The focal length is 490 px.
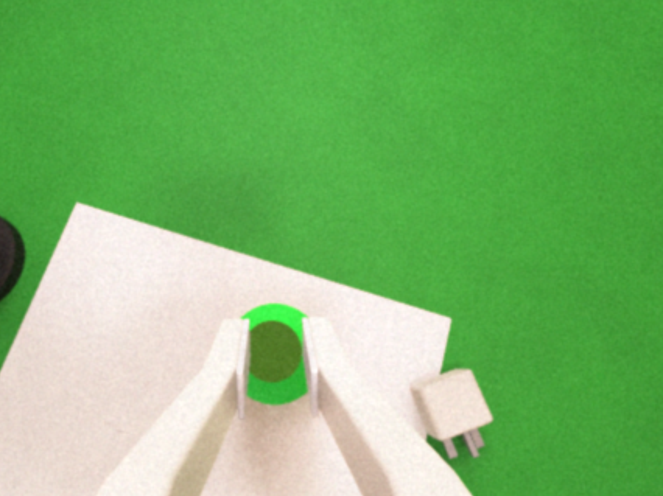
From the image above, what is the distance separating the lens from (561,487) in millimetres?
416

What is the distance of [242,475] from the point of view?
0.394 meters

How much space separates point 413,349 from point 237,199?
0.198m

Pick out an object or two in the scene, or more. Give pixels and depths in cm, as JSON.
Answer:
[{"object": "bottle", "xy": [276, 353], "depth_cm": 25.0}, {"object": "charger", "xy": [452, 409], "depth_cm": 38.5}]

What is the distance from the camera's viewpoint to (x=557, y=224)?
1.519 feet

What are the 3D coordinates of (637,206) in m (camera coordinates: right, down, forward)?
(0.265, -0.040, 0.473)

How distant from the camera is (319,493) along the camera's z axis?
1.303ft

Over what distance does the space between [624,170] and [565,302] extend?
0.138 metres

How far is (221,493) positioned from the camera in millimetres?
390

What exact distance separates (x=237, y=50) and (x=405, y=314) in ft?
0.988

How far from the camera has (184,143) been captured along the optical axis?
1.474 ft

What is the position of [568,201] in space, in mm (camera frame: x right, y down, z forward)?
(207, -44, 469)

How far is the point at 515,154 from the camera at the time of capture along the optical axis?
47.5cm

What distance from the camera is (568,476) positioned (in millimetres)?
418
